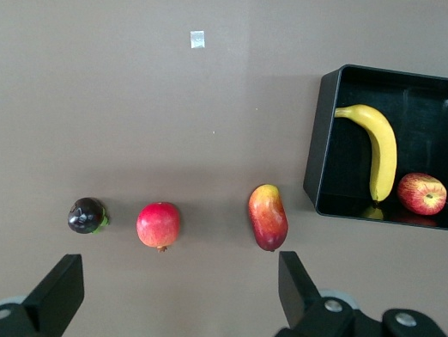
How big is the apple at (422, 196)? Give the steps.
True size ~ 7.2 cm
Edge pixels: (422, 173), (422, 214)
Apparent size = 214 - 173 = 41 px
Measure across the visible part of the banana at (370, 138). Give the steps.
True size ~ 16.0 cm
Edge pixels: (355, 105), (392, 185)
Apparent size = sqrt((392 - 355)**2 + (185 - 105)**2) = 88 px
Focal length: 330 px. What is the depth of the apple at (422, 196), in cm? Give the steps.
Distance = focal length * true size / apparent size = 330 * 7.2 / 41 = 58.0 cm
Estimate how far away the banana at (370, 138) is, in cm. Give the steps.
Distance = focal length * true size / apparent size = 330 * 16.0 / 88 = 60.0 cm
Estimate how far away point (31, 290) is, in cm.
64.6
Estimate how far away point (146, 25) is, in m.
0.58
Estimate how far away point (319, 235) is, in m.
0.64
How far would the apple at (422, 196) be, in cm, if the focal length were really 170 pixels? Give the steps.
Distance = focal length * true size / apparent size = 170 * 7.2 / 41 = 29.9 cm
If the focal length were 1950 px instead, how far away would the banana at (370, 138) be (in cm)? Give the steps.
Distance = focal length * true size / apparent size = 1950 * 16.0 / 88 = 354.5 cm
